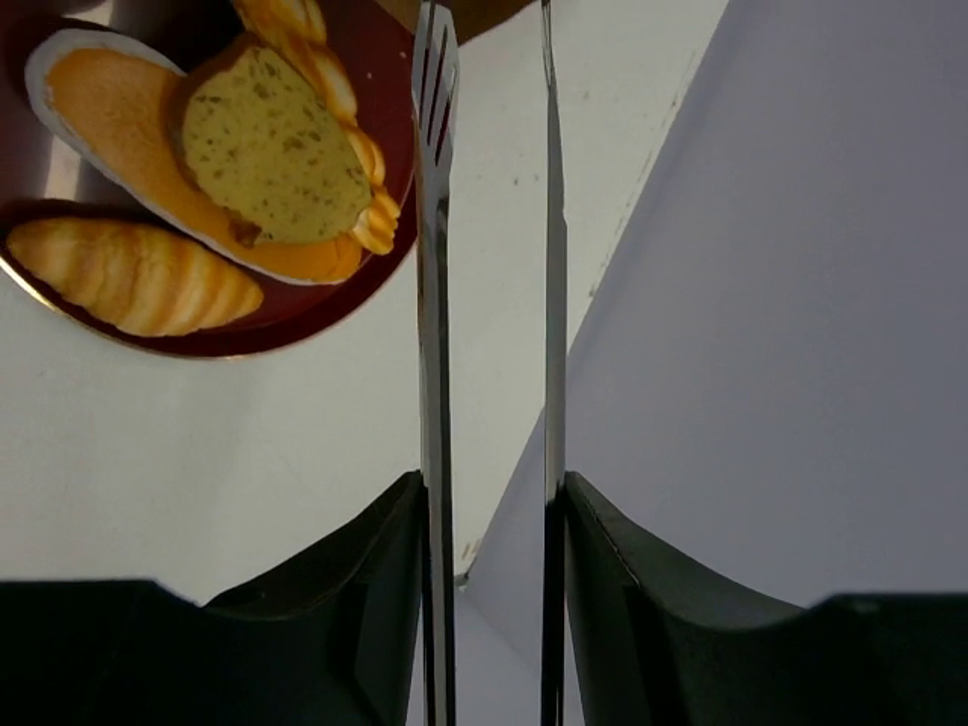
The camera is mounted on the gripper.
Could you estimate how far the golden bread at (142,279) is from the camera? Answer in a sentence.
The depth at the golden bread at (142,279) is 13 inches.
